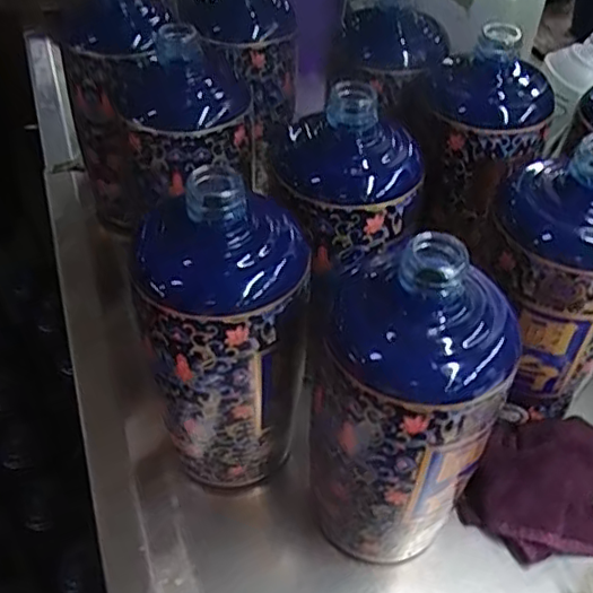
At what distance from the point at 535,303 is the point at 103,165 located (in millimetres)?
325

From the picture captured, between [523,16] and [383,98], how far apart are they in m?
0.136

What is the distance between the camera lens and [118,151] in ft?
1.566

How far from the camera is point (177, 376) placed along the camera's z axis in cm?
31.2

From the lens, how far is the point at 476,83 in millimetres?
408

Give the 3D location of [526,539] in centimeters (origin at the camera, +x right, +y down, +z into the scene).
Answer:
(12.3, 13.0, 36.2)

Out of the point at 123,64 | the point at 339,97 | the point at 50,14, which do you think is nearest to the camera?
the point at 339,97

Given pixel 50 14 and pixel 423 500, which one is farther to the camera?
pixel 50 14

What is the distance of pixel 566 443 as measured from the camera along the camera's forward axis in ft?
1.233

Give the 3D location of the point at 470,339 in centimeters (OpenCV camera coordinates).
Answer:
(6.9, 1.7, 26.7)

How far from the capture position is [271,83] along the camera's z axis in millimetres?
487

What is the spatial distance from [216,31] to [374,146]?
0.643 ft

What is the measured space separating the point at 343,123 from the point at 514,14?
230mm

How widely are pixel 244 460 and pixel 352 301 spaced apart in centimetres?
12.9

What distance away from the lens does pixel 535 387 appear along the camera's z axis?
0.367 metres

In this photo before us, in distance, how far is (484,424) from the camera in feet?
0.901

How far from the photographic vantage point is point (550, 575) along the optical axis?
1.191ft

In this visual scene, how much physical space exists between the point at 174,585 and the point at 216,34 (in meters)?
0.361

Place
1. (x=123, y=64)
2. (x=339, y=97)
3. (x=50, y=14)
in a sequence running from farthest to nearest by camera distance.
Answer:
(x=50, y=14) > (x=123, y=64) > (x=339, y=97)

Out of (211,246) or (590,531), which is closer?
(211,246)

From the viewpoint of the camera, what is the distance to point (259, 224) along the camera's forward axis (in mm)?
293

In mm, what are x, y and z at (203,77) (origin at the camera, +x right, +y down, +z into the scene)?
(-54, -127, 392)

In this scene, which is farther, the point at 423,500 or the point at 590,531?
the point at 590,531
